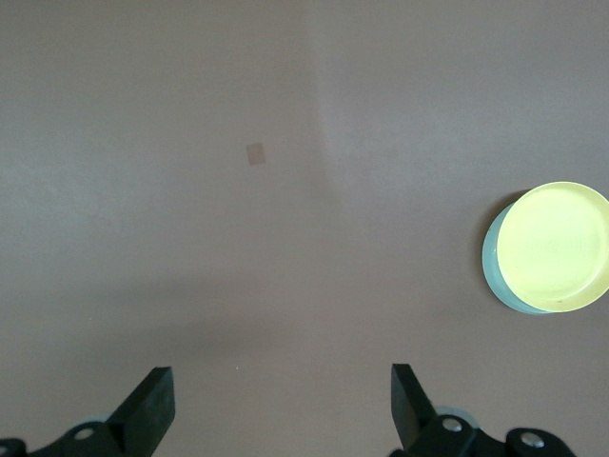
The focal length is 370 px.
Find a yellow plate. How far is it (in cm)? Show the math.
Location: (553, 242)
Edge pixels: (552, 183), (552, 310)
Apparent size = 310 − 183 = 127 px
Actual size ≈ 18.2 cm
Depth = focal length × actual size ÷ apparent size = 370 × 18.2 ÷ 127 = 53.0 cm
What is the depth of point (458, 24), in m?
0.528
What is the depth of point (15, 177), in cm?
52.4
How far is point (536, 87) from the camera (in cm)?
53.5
